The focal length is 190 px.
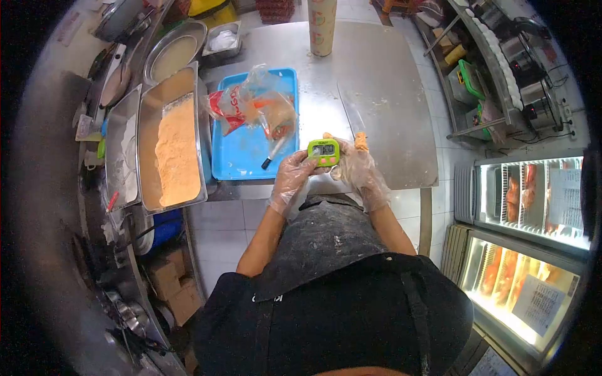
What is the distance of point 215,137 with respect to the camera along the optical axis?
2.017 feet

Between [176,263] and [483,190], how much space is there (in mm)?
2477

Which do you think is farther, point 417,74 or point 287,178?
point 417,74

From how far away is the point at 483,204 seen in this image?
1.052 metres

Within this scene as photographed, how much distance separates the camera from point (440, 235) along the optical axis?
4.639 ft

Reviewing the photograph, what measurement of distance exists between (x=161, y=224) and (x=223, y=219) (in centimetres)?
62.0

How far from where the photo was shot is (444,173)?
54.87 inches

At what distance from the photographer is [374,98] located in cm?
62.5

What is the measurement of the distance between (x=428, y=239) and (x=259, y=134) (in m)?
1.572

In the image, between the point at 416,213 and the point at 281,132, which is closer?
the point at 281,132

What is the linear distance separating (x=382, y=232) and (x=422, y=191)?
4.320 ft

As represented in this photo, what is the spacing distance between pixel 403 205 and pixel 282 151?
1302 millimetres

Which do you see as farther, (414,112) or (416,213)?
(416,213)

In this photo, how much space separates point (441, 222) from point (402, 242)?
1.433 m

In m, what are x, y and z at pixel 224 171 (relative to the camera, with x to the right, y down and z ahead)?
(-0.280, -0.073, 0.635)

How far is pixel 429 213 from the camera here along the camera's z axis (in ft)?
4.668

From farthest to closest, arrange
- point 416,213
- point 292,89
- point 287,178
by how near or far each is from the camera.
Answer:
point 416,213, point 292,89, point 287,178

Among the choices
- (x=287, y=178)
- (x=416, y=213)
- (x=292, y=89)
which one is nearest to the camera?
(x=287, y=178)

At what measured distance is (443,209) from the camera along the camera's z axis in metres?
1.387

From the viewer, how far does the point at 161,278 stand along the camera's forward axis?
3.167 ft

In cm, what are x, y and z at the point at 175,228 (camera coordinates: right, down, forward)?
(-95.8, 26.7, 119.4)

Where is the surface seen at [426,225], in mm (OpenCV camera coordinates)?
(1056, 287, 1394)

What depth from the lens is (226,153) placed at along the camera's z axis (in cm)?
64.1
